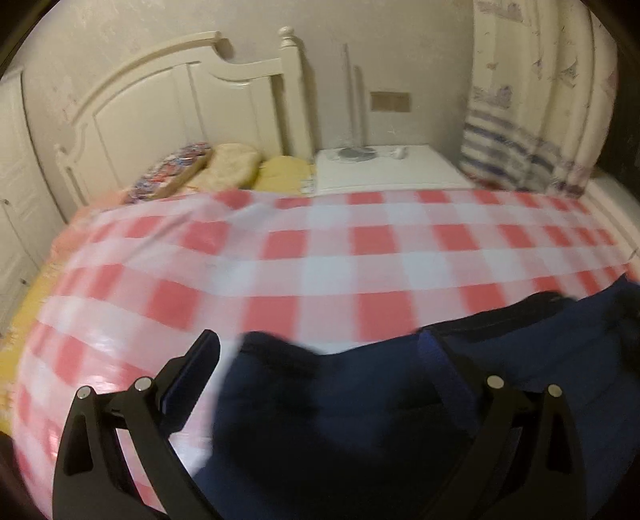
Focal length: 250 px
Input: Compute the depth of the point at (360,90) in camera coordinates. A rough figure will do.
Output: roughly 79 centimeters
Input: From where the camera is, is the point at (237,83) the more distant one compared to the point at (197,294)?
Output: yes
Input: How far apart, point to point, are the point at (320,406) and the point at (341,285)? A rough figure will do.
Output: roughly 13 centimeters
Input: Can you tell how far the point at (492,399) is from the camera? A rough figure will do.
Output: roughly 5 centimeters
Input: Given 20 centimeters, is the point at (341,285) nearer the camera than that?
Output: no
Input: Let me check the distance from the point at (360,90) to the point at (492,399). A rough figure will do.
Output: roughly 103 centimeters
